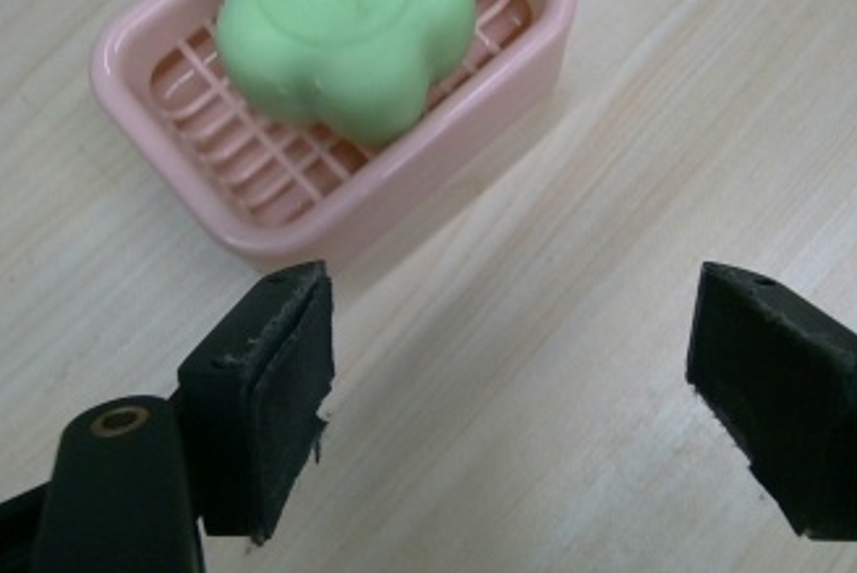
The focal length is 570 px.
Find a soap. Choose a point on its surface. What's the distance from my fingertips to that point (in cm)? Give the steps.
Where the fingertips would meet: pixel (511, 302), depth: about 11.4 cm
Soap: pixel (346, 32), depth: about 13.0 cm
Forward = object depth - fingertip depth = 13.0 - 11.4 = 1.6 cm
Right of the fingertips: about -3.6 cm
Down from the fingertips: about -6.1 cm
Straight-line distance = sqrt(forward^2 + right^2 + down^2) = sqrt(1.6^2 + (-3.6)^2 + (-6.1)^2) = 7.3 cm
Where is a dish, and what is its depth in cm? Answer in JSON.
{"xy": [301, 228], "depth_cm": 14.1}
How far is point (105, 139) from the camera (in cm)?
17.7
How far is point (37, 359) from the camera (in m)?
0.17
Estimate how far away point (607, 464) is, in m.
0.17
